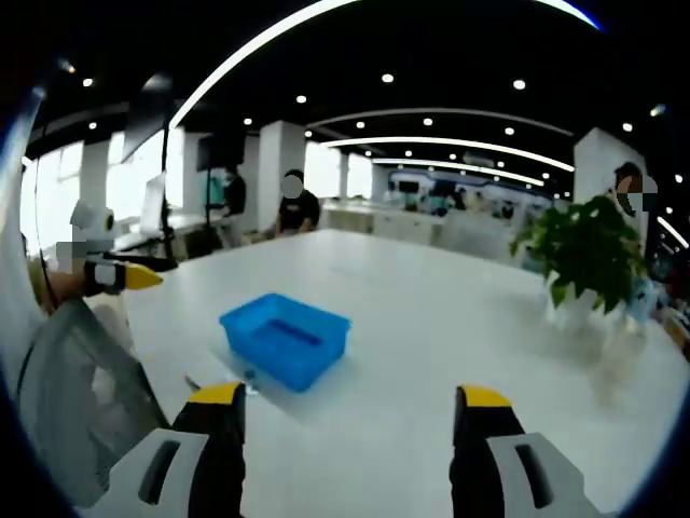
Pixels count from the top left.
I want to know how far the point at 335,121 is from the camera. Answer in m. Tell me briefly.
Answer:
Looks like 3.64 meters.
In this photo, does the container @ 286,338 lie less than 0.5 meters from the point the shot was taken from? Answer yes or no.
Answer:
Yes.
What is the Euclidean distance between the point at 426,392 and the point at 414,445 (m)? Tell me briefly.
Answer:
0.09 meters
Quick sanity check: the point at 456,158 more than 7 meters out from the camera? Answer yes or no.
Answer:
No.
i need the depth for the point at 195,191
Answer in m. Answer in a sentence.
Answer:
That's 3.32 meters.
